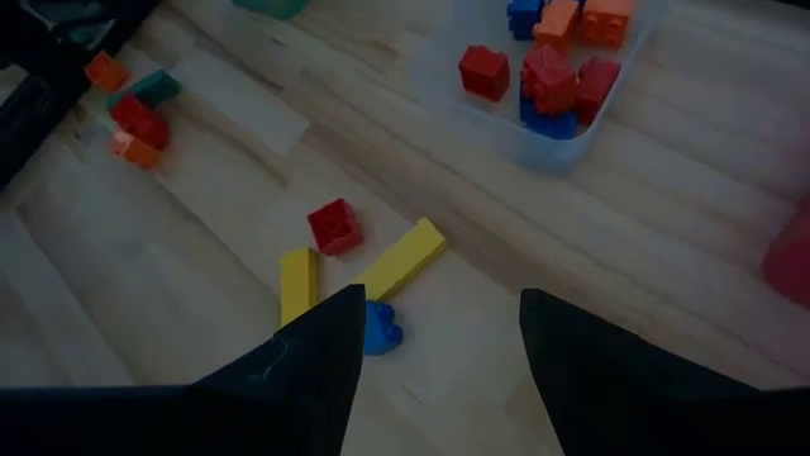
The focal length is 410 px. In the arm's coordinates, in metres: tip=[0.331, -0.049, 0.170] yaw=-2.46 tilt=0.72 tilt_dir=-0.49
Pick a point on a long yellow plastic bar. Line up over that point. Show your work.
Long yellow plastic bar: pixel (399, 257)
Where the gripper would land: (514, 332)
Gap right in the picture: about -0.075 m
Gap up in the picture: about 0.053 m
Picture right, in the arm's axes = (cos(yaw), sin(yaw)) = (cos(-2.46), sin(-2.46)) = (-0.777, -0.630)
Picture up, in the arm's axes = (-sin(yaw), cos(yaw)) = (0.630, -0.777)
Move = gap right * picture right + gap up * picture up = -0.075 * (-0.777, -0.630) + 0.053 * (0.630, -0.777) = (0.092, 0.006) m
New position = tip + move = (0.331, -0.049) + (0.092, 0.006) = (0.423, -0.043) m
Length of the move = sqrt(0.092^2 + 0.006^2) = 0.092 m
Lined up before the move (within 0.02 m)? 0.092 >= 0.02, so no
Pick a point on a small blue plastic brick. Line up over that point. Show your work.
Small blue plastic brick: pixel (379, 326)
Where the gripper would land: (514, 332)
Gap right in the picture: about -0.082 m
Gap up in the picture: about 0.004 m
Picture right, in the arm's axes = (cos(yaw), sin(yaw)) = (cos(-2.46), sin(-2.46)) = (-0.777, -0.630)
Picture up, in the arm's axes = (-sin(yaw), cos(yaw)) = (0.630, -0.777)
Move = gap right * picture right + gap up * picture up = -0.082 * (-0.777, -0.630) + 0.004 * (0.630, -0.777) = (0.066, 0.049) m
New position = tip + move = (0.331, -0.049) + (0.066, 0.049) = (0.397, 0.000) m
Length of the move = sqrt(0.066^2 + 0.049^2) = 0.082 m
Lined up before the move (within 0.02 m)? 0.082 >= 0.02, so no
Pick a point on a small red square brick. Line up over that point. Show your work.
Small red square brick: pixel (334, 227)
Where the gripper would land: (514, 332)
Gap right in the picture: about -0.127 m
Gap up in the picture: about 0.080 m
Picture right, in the arm's axes = (cos(yaw), sin(yaw)) = (cos(-2.46), sin(-2.46)) = (-0.777, -0.630)
Picture up, in the arm's axes = (-sin(yaw), cos(yaw)) = (0.630, -0.777)
Move = gap right * picture right + gap up * picture up = -0.127 * (-0.777, -0.630) + 0.080 * (0.630, -0.777) = (0.149, 0.018) m
New position = tip + move = (0.331, -0.049) + (0.149, 0.018) = (0.480, -0.031) m
Length of the move = sqrt(0.149^2 + 0.018^2) = 0.150 m
Lined up before the move (within 0.02 m)? 0.150 >= 0.02, so no
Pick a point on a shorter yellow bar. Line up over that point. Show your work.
Shorter yellow bar: pixel (298, 281)
Where the gripper would land: (514, 332)
Gap right in the picture: about -0.155 m
Gap up in the picture: about 0.039 m
Picture right, in the arm's axes = (cos(yaw), sin(yaw)) = (cos(-2.46), sin(-2.46)) = (-0.777, -0.630)
Picture up, in the arm's axes = (-sin(yaw), cos(yaw)) = (0.630, -0.777)
Move = gap right * picture right + gap up * picture up = -0.155 * (-0.777, -0.630) + 0.039 * (0.630, -0.777) = (0.145, 0.067) m
New position = tip + move = (0.331, -0.049) + (0.145, 0.067) = (0.476, 0.018) m
Length of the move = sqrt(0.145^2 + 0.067^2) = 0.160 m
Lined up before the move (within 0.02 m)? 0.160 >= 0.02, so no
